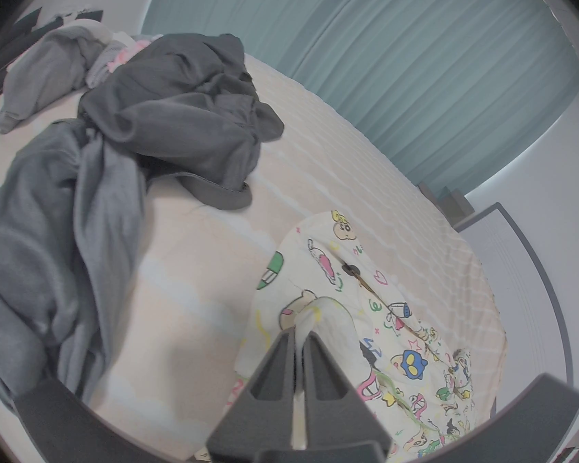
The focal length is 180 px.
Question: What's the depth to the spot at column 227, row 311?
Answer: 11.6 centimetres

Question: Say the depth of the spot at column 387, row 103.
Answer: 96.2 centimetres

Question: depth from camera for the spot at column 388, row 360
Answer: 13.9 centimetres

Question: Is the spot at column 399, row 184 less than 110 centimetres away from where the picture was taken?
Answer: Yes

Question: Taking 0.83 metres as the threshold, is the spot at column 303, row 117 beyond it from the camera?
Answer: No

